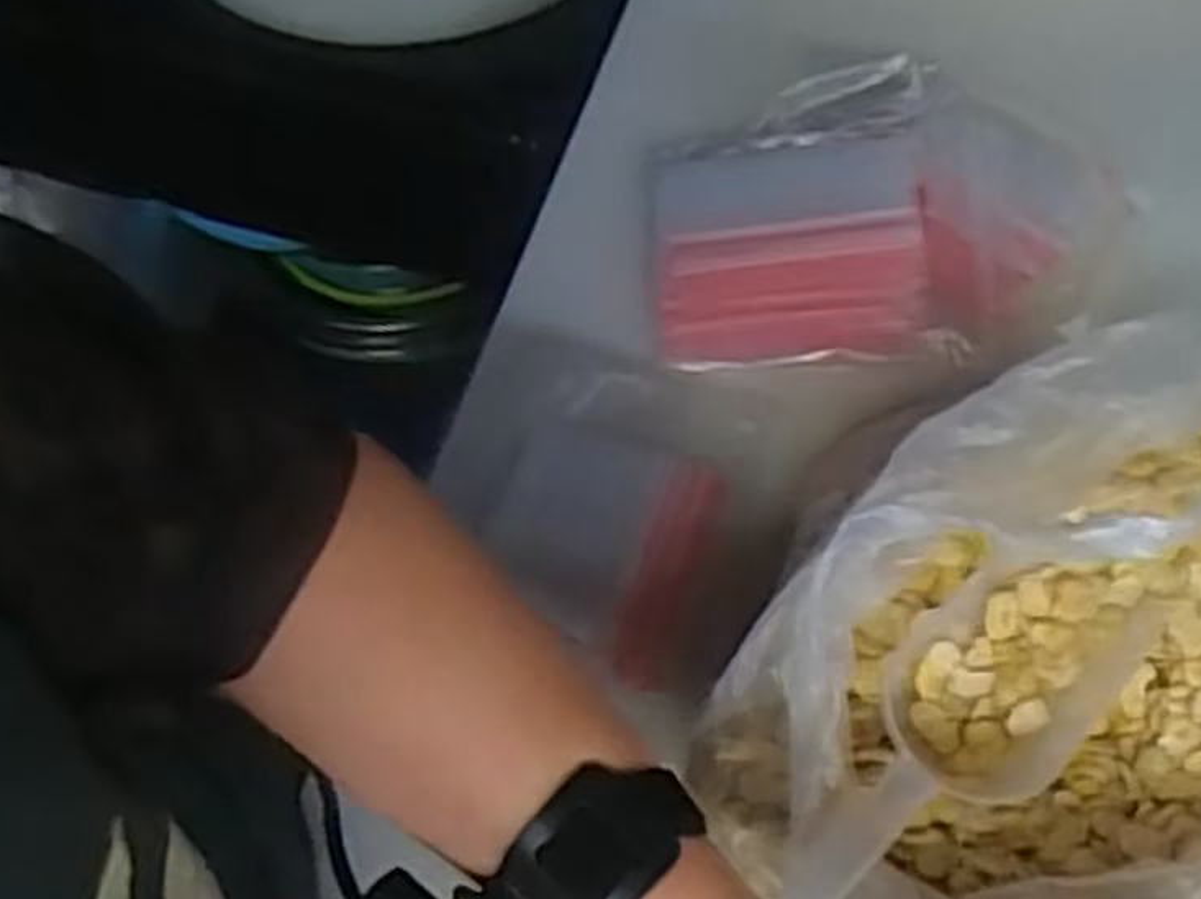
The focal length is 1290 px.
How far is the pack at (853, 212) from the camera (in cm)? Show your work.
Edges: (648, 227), (1111, 199)
Actual size ≈ 25.5 cm
Size in pixels = √((1111 − 648)² + (227 − 199)²) = 464 px
Distance from the camera = focal length × actual size / size in pixels = 1290 × 25.5 / 464 = 70.9 cm
